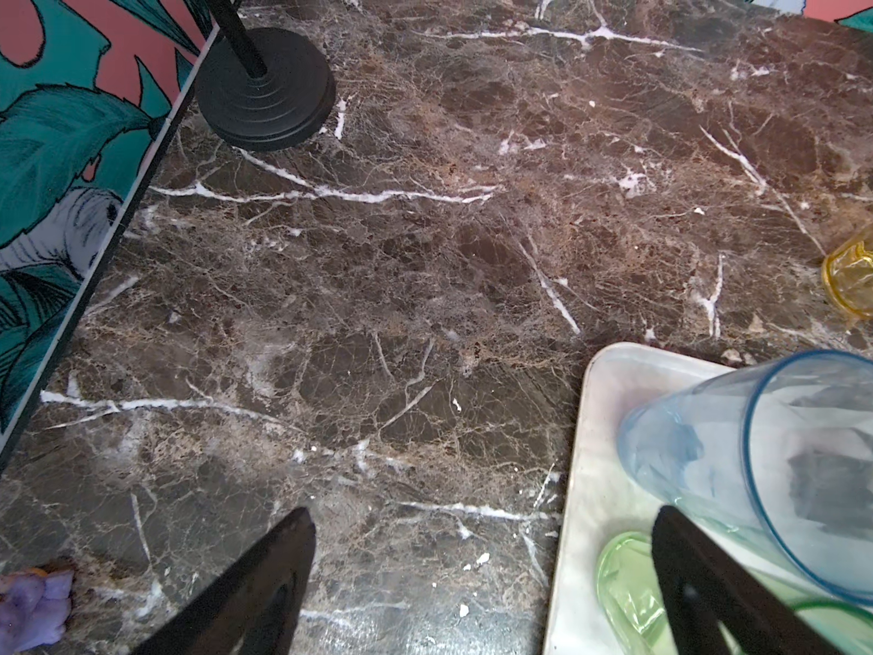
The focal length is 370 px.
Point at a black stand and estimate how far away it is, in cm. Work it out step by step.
Position in the image: (263, 78)
Endpoints: (199, 69), (335, 88)
Size in pixels = √((335 - 199)² + (88 - 69)²) = 137 px
True size ≈ 11.2 cm
Distance from the camera = focal length · true size / size in pixels = 370 · 11.2 / 137 = 30.2 cm
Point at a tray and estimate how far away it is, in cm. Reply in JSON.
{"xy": [630, 374], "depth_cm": 27.9}
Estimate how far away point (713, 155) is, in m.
0.340
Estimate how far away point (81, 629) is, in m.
0.223
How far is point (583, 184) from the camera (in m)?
0.325
